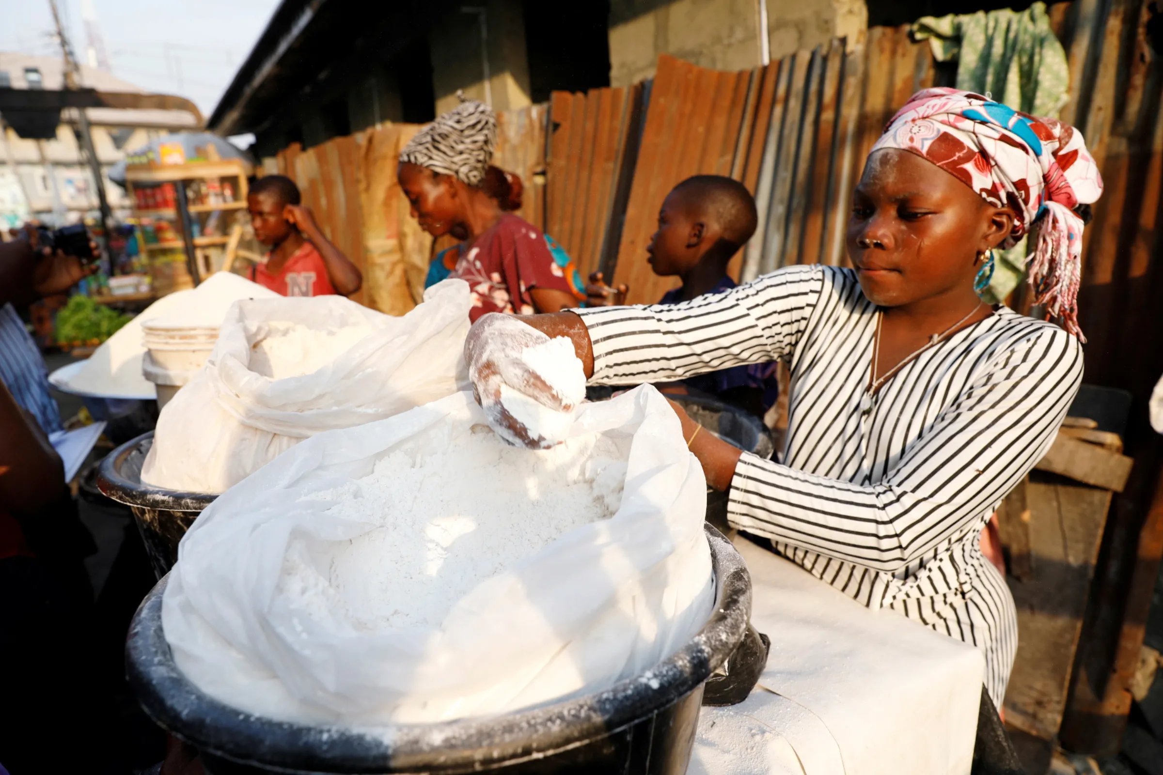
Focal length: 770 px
1. From end to end, how long is the red and white head tie at (1012, 179)?
around 35.6 centimetres
2. what is distance of the plastic bag liner at (487, 627) to the camera
around 52.3 centimetres
